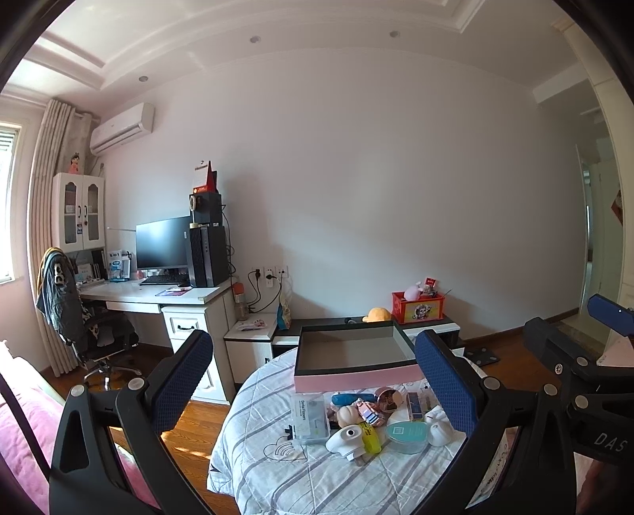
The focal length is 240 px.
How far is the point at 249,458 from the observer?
0.915ft

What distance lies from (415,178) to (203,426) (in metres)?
2.097

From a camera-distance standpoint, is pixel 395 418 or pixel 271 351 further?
pixel 271 351

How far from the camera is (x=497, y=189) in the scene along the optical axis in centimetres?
151.7

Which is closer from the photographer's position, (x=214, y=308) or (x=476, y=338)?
(x=214, y=308)

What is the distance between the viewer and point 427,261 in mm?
1612

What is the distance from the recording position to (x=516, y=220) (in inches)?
60.37

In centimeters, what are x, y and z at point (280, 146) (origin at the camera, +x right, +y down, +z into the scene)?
(-21.8, -80.0, 156.7)

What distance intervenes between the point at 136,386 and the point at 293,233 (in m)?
1.586

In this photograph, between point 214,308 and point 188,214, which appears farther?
point 188,214

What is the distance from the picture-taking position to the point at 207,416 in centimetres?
114.6

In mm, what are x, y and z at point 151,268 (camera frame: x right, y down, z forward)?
(-1200, 58, 1541)

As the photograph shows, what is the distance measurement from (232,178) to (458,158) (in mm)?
1702

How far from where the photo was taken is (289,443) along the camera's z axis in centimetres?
31.3

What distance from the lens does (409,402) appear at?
0.353 meters

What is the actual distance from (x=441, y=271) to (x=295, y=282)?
1.070m

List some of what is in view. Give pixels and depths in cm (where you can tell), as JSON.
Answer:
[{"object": "white desk", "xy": [159, 295], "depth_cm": 120.6}, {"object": "clear plastic box", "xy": [309, 414]}, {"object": "white round gadget", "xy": [346, 438], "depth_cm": 27.9}, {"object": "teal lidded case", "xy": [407, 436], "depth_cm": 27.5}, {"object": "striped cloth", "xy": [277, 472]}, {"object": "office chair", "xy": [79, 317]}]

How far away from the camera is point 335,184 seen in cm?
158.2
